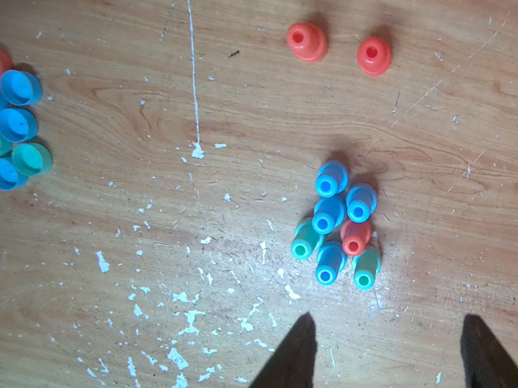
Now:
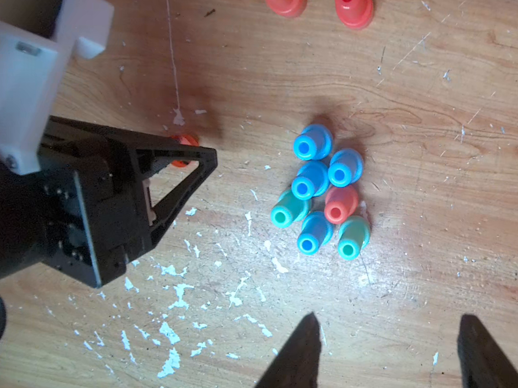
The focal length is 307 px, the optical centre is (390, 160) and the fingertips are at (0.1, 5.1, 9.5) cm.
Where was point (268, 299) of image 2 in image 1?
[279, 324]
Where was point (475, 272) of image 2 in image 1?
[477, 297]
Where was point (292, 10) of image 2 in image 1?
[316, 57]
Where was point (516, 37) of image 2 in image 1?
out of view
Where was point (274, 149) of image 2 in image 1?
[292, 182]
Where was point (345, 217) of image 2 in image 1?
[362, 249]
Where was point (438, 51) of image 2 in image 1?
[449, 97]
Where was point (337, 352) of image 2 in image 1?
[345, 374]
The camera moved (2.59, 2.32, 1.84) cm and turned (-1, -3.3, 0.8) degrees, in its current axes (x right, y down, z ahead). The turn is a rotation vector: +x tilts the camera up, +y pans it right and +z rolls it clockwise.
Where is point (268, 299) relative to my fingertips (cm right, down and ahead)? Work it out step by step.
In image 1: (279, 324)
Lens distortion: small
Without the rotation = (279, 324) rotated by (1, 3.3, -0.8) degrees = (302, 316)
Disparity in x = 302 − 268 = 34 px
Pixels from centre = 302 − 390 = -88 px
Depth = (focal length × move right − pixels from centre × move ahead) ÷ disparity = (307 × 2.59 − (-88) × 1.84) ÷ 34 = (795.13 − (-161.92)) ÷ 34 = 957.05 ÷ 34 = 28.1 cm
Right of the camera ≈ -11.2 cm
Down from the camera ≈ 11.9 cm
From the fingertips = (right, down, depth) − fingertips = (-11.2, 11.9, 28.1) − (0.1, 5.1, 9.5) = (-11.3, 6.8, 18.6) cm
If I closed now, would that point be between the fingertips? no
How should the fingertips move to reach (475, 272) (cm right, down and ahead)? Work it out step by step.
In image 1: (477, 297)
Lens distortion: small
Without the rotation = (477, 297) rotated by (1, 3.3, -0.8) degrees = (498, 292)
Disparity in x = 498 − 475 = 23 px
Pixels from centre = 498 − 390 = 108 px
Depth = (focal length × move right − pixels from centre × move ahead) ÷ disparity = (307 × 2.59 − 108 × 1.84) ÷ 23 = (795.13 − 198.72) ÷ 23 = 596.41 ÷ 23 = 25.9 cm
Right of the camera ≈ 7.2 cm
Down from the camera ≈ 8.8 cm
From the fingertips = (right, down, depth) − fingertips = (7.2, 8.8, 25.9) − (0.1, 5.1, 9.5) = (7.1, 3.7, 16.4) cm
If I closed now, would that point be between the fingertips? no
